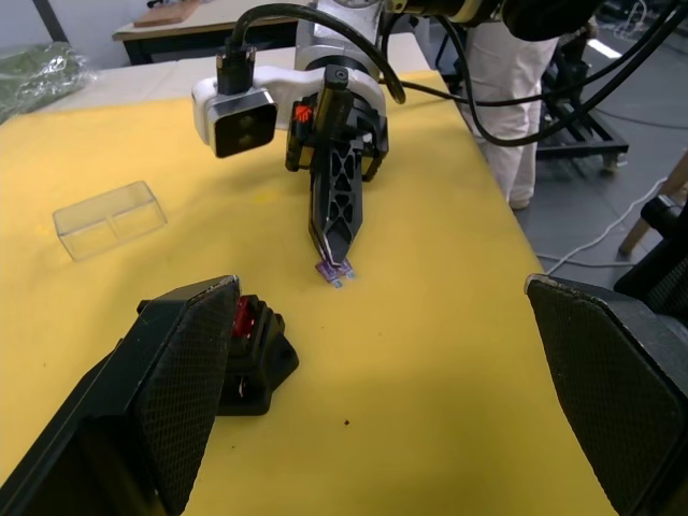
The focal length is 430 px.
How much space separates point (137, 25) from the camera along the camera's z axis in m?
1.063

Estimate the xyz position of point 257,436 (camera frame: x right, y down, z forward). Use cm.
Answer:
(-3.6, 7.2, 17.4)

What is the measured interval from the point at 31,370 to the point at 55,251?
108mm

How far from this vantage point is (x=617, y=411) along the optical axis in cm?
7.0

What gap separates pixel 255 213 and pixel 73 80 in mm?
541

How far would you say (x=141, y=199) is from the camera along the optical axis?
1.047 ft

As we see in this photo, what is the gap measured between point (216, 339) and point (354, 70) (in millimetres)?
243

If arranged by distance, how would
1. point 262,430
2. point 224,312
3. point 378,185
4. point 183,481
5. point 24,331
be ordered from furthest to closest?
1. point 378,185
2. point 24,331
3. point 262,430
4. point 224,312
5. point 183,481

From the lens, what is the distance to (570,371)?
8.4 cm

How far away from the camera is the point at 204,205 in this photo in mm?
317

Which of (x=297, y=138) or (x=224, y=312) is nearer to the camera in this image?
(x=224, y=312)

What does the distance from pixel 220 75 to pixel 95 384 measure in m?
0.231

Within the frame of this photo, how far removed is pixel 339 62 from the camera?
11.27 inches

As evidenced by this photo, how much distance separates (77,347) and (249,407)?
0.390ft

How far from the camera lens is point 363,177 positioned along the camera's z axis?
0.306m

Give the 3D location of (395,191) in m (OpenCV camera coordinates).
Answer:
(0.033, -0.046, 0.297)

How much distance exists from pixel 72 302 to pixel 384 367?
0.637 feet

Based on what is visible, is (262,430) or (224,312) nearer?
(224,312)

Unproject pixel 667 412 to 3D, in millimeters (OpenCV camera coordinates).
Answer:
(45, 21, 60)

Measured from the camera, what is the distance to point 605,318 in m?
0.073

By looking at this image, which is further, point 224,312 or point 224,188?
point 224,188

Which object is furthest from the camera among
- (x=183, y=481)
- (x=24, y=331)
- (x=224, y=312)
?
(x=24, y=331)

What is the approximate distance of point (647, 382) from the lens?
6.3 centimetres
